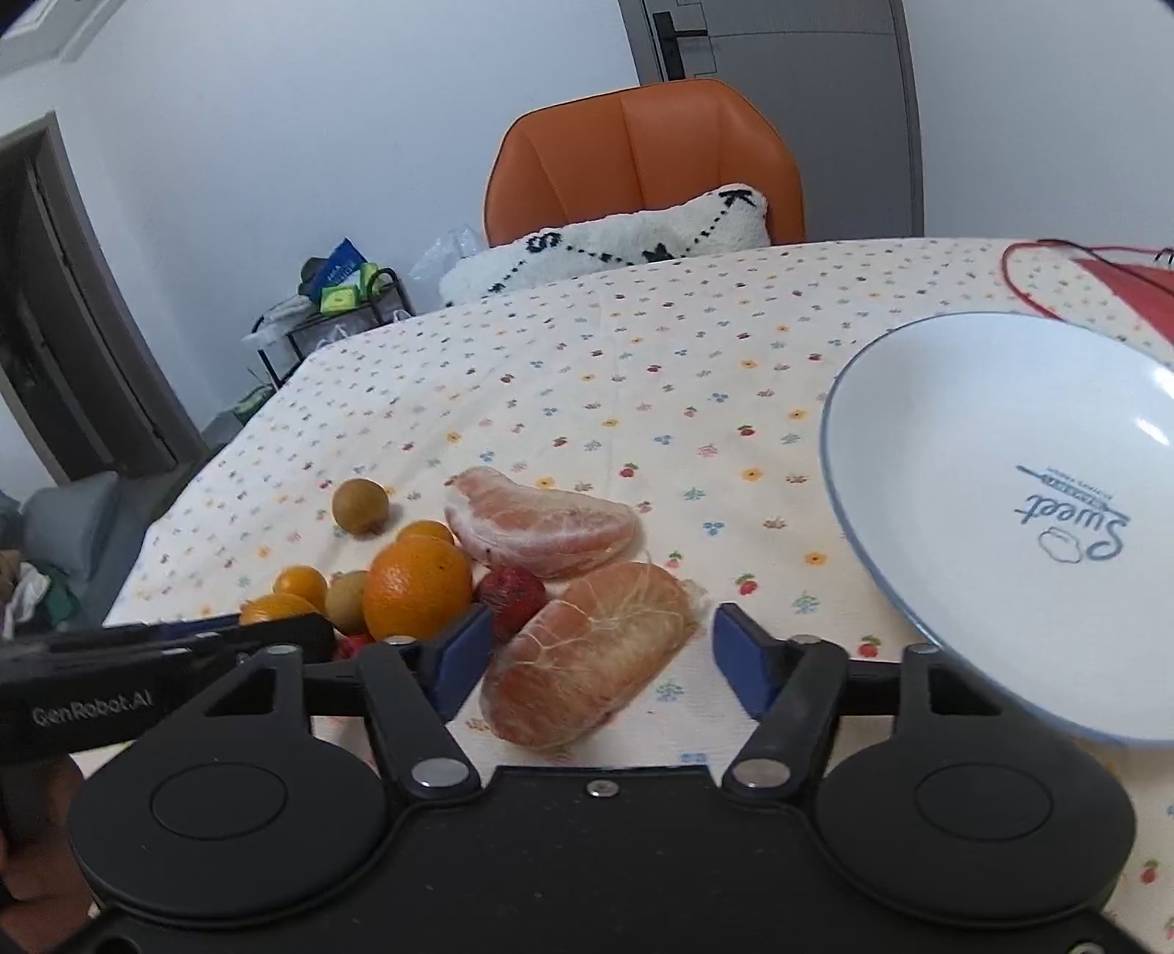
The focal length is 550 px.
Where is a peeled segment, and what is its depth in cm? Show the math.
Location: (580, 660)
Endpoints: (541, 610), (629, 701)
Apparent size = √((629 - 541)² + (701 - 610)²) = 127 px
Real size ≈ 3.8 cm
Depth = focal length × real size / apparent size = 550 × 3.8 / 127 = 16.5 cm
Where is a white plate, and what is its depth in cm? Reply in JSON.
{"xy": [996, 455], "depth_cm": 18.1}
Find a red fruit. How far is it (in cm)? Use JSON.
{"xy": [511, 591], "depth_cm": 17.7}
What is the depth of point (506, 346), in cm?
37.3
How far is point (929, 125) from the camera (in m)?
1.20
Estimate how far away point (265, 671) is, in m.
0.07
